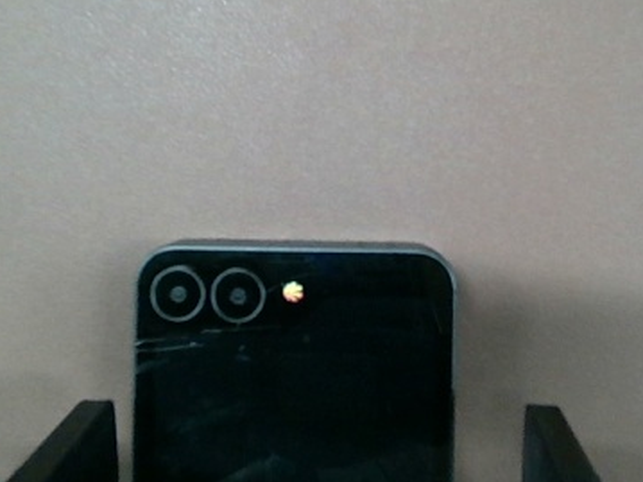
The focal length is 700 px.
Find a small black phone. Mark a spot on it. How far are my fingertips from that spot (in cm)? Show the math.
Where the fingertips would meet: pixel (325, 421), depth ≈ 16.4 cm
Small black phone: pixel (292, 409), depth ≈ 15.4 cm
Ahead = object depth - fingertip depth = 15.4 - 16.4 = -1.0 cm
Right of the fingertips ≈ -0.7 cm
Down from the fingertips ≈ -0.6 cm
Distance = √(ahead² + right² + down²) = √((-1.0)² + (-0.7)² + (-0.6)²) = 1.4 cm
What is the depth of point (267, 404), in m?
0.153
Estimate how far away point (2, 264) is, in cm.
17.0
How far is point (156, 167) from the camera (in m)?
0.171
